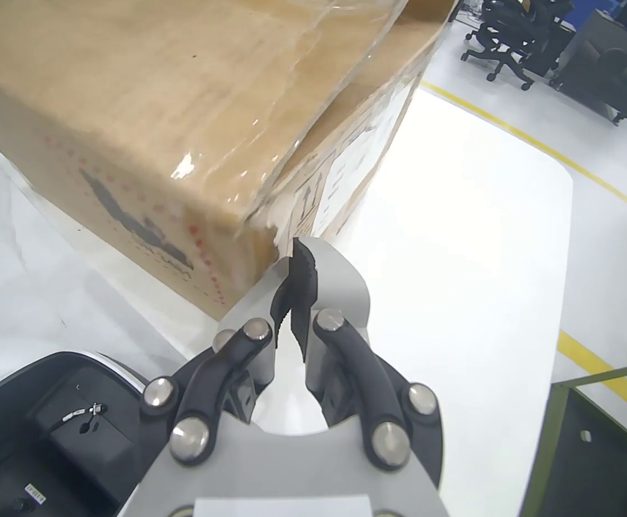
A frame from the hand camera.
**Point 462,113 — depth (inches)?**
19.5 inches

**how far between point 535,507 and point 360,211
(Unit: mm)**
877 millimetres

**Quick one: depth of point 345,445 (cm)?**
6.0 centimetres

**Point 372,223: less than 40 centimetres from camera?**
Yes

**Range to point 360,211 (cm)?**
32.0 centimetres

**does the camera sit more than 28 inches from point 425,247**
No

